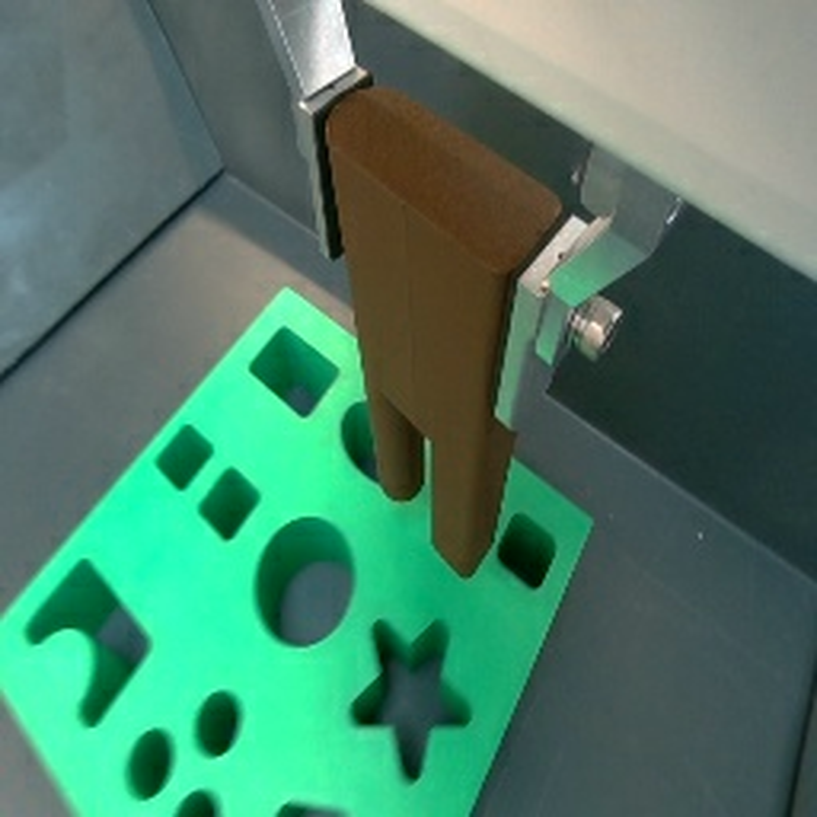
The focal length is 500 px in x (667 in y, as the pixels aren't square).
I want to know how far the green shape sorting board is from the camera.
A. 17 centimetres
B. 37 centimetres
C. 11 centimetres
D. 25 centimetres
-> D.
